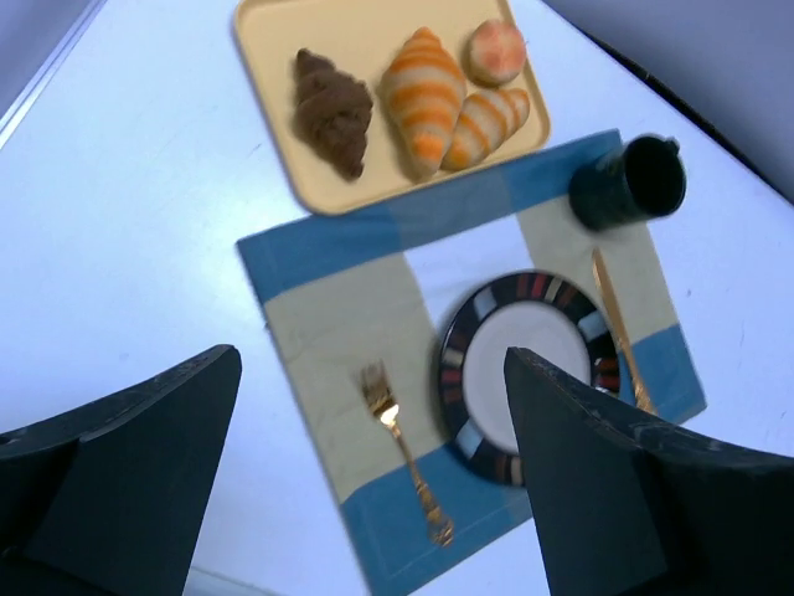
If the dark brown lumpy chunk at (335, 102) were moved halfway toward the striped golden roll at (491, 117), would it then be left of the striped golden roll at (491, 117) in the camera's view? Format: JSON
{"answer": "yes"}
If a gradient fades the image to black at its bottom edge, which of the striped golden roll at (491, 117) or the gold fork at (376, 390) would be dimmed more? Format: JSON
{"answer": "the gold fork"}
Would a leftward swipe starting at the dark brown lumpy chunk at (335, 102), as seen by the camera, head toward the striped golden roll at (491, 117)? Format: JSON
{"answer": "no"}
